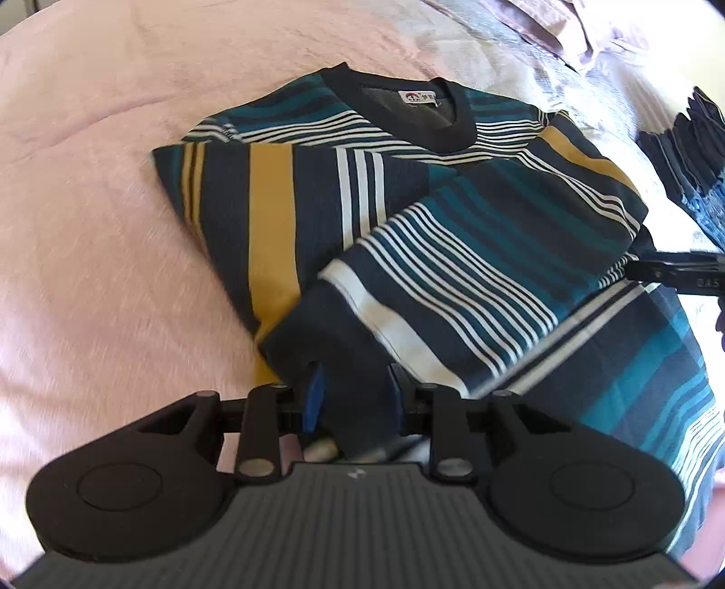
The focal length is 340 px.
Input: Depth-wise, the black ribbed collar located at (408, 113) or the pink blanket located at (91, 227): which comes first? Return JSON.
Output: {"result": "pink blanket"}
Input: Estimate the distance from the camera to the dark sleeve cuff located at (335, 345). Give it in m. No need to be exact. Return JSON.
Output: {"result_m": 0.17}
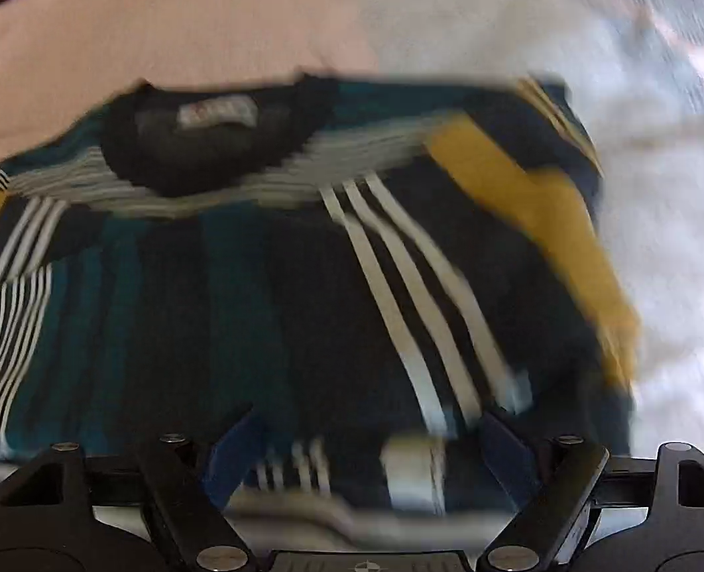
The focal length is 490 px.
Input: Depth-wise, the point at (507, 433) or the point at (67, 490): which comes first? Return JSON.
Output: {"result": "point at (67, 490)"}
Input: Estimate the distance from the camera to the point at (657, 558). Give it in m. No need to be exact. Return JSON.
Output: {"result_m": 0.05}
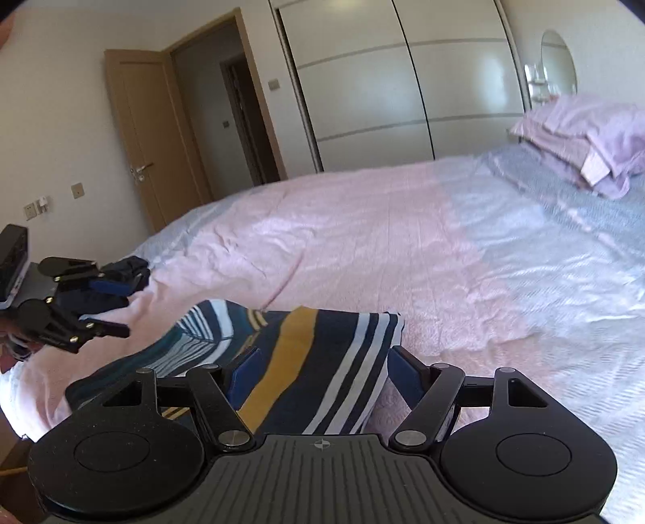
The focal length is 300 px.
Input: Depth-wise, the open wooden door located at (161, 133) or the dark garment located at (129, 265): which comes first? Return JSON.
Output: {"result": "dark garment"}
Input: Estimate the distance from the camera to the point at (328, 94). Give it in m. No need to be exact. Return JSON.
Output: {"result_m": 2.19}
